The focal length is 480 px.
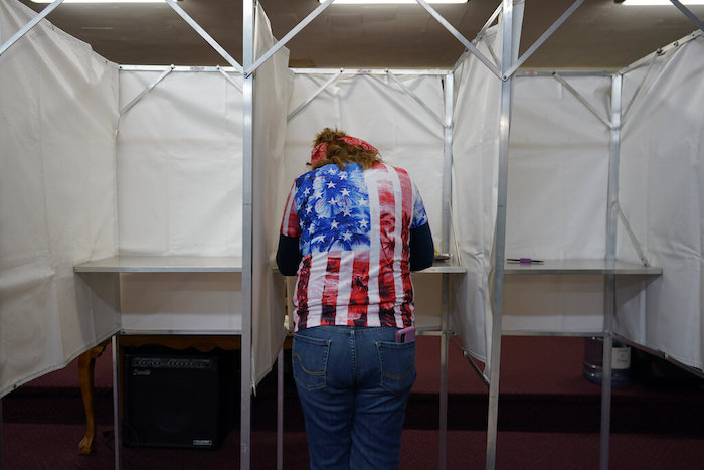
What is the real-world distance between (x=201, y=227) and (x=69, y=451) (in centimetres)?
147

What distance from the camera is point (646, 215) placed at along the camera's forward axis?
6.54ft

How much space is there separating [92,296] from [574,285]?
2.17 metres

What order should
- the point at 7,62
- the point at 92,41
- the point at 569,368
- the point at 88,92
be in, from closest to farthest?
the point at 7,62
the point at 88,92
the point at 569,368
the point at 92,41

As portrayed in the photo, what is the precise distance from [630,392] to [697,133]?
198cm

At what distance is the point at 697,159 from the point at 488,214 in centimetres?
75

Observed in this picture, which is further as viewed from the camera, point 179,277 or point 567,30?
point 567,30

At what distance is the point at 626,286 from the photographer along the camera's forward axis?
215cm

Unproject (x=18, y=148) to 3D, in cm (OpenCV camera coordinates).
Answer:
(-107, -28, 153)

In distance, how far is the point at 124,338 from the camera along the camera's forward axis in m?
2.63

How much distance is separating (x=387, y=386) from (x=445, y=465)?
126 cm

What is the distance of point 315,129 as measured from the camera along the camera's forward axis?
2246mm

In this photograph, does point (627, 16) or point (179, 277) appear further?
point (627, 16)

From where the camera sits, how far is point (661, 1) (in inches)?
144

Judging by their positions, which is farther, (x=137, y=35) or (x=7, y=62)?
(x=137, y=35)

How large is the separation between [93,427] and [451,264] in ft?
6.68

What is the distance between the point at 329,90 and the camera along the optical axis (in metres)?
2.25

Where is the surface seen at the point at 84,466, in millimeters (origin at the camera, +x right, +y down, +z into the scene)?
(-1340, 1161, 2396)

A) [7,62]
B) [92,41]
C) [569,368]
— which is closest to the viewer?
[7,62]

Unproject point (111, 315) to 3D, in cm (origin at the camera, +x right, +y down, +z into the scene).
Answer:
(-111, 37, 219)

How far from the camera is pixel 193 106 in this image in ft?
7.23

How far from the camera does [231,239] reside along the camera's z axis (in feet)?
7.29

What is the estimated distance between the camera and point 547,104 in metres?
2.22
